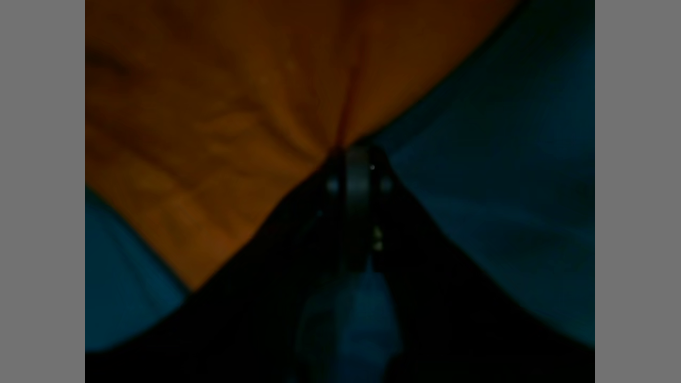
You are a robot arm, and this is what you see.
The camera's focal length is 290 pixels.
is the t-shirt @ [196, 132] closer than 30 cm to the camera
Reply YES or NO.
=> YES
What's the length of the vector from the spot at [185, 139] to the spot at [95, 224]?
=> 7.1 cm
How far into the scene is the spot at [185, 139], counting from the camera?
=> 13.1 cm
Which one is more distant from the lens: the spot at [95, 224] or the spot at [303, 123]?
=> The spot at [95, 224]
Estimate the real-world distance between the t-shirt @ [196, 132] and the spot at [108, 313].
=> 11.7 cm
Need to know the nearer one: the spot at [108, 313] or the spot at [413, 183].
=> The spot at [413, 183]
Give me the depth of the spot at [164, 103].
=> 13.0 cm
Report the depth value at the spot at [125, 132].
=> 13.7 cm
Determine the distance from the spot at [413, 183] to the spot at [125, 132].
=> 13.1 cm
